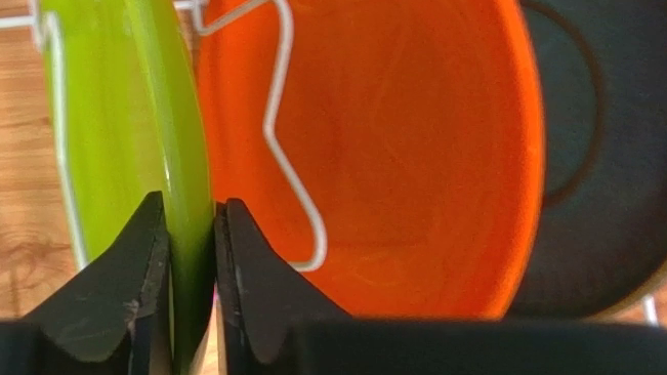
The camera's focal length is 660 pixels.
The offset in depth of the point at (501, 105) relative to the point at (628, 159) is -4.6 centimetres.
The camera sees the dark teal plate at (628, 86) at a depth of 19.0 centimetres.
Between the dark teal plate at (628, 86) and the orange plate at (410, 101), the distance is 6.0 centimetres.
